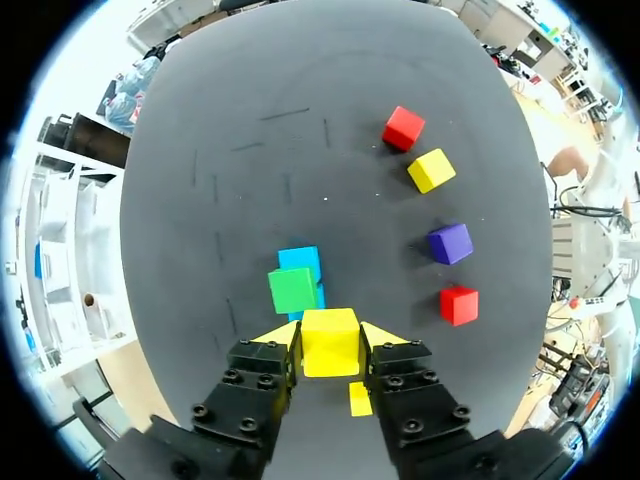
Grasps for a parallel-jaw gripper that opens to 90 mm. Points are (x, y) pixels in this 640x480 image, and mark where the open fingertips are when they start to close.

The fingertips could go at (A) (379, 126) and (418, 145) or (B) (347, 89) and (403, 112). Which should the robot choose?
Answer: A

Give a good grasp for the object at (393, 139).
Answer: [[377, 122], [422, 146]]

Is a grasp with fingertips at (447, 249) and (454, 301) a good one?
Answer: No

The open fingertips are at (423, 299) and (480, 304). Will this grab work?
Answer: Yes

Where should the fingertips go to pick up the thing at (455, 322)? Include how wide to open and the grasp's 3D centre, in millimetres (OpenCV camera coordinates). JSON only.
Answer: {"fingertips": [[451, 334], [454, 268]], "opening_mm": 74, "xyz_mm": [130, 62, 187]}

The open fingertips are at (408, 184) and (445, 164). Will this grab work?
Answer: Yes

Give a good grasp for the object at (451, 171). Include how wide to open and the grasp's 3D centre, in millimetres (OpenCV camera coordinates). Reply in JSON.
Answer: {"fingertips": [[430, 141], [439, 210]], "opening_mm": 77, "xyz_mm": [108, -72, 188]}

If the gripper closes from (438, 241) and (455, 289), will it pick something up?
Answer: No

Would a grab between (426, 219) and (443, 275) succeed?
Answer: Yes

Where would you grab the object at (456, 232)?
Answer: [[441, 214], [460, 263]]

